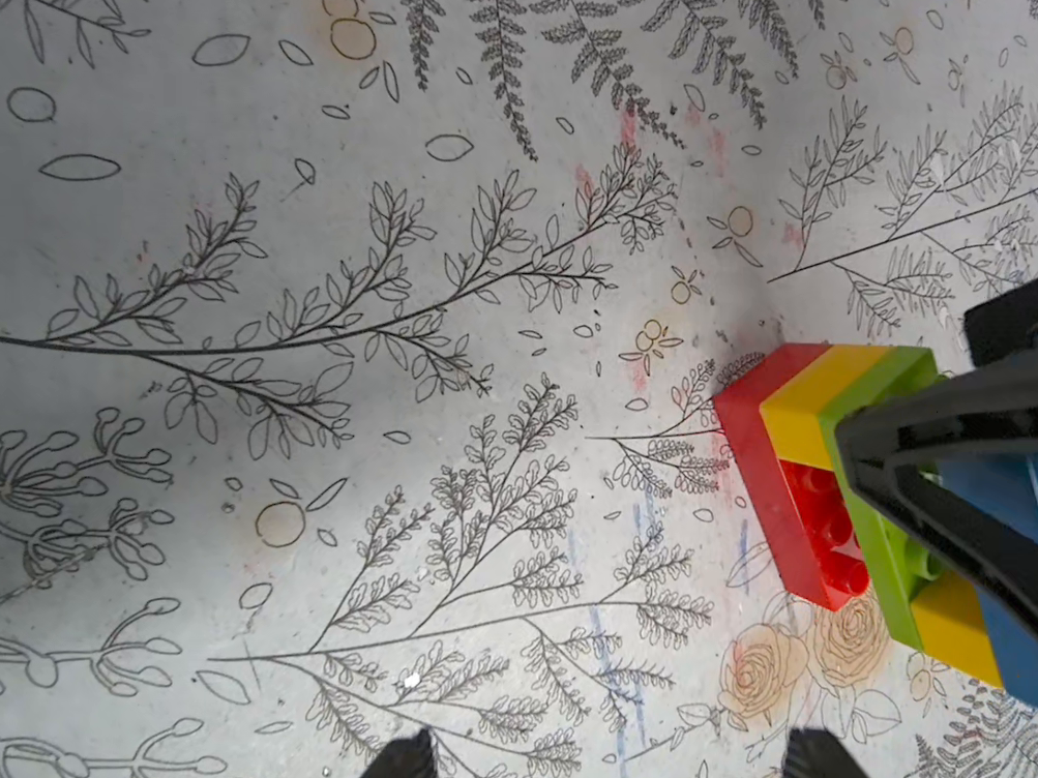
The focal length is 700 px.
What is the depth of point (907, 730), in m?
0.242
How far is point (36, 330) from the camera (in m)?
0.120
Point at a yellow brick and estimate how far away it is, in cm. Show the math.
Position in the image: (790, 412)
Opposite edges: (786, 459), (839, 346)
Span in the image = sqrt((839 - 786)**2 + (459 - 346)**2) = 125 px
Actual span ~ 3.2 cm
Distance from the camera = focal length * actual span / span in the image = 700 * 3.2 / 125 = 17.9 cm
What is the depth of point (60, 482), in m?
0.123
